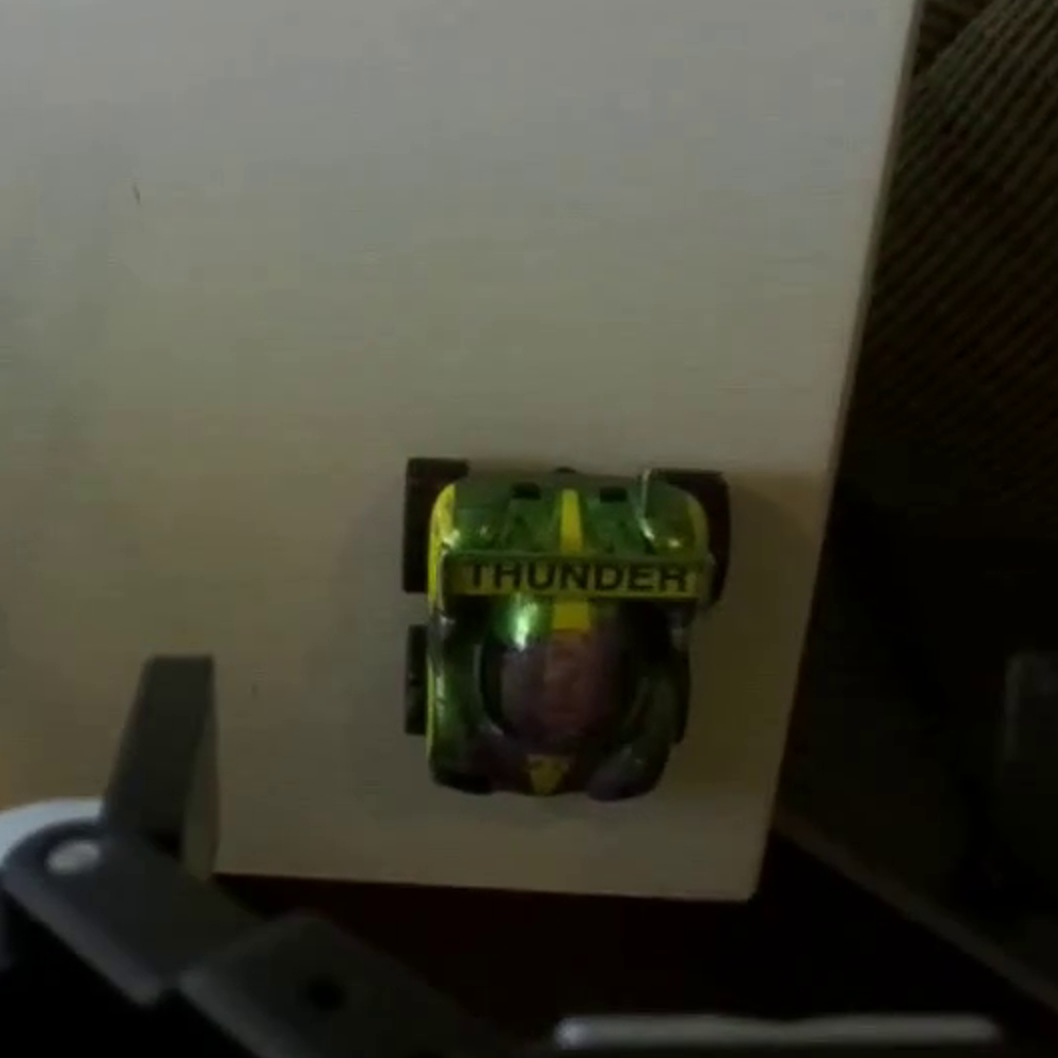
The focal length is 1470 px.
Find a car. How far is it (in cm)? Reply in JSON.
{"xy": [567, 565], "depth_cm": 27.2}
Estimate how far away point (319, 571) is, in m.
0.332
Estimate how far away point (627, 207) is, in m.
0.291
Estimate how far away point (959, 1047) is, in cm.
9.5
